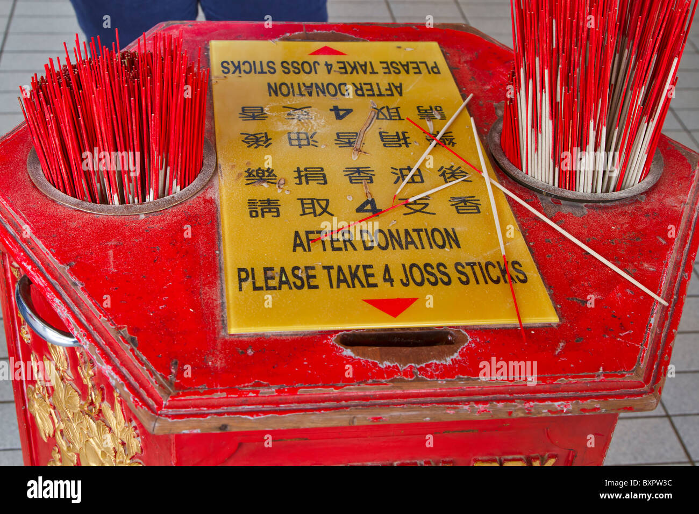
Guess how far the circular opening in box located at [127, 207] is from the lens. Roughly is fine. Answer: Its depth is about 1094 millimetres.
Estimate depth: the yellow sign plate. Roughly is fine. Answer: 1136 millimetres from the camera.
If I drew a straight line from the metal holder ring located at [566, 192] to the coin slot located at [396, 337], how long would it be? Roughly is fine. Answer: About 288 millimetres, straight-line.
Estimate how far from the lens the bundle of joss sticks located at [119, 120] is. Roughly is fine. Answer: Depth: 1066 millimetres.
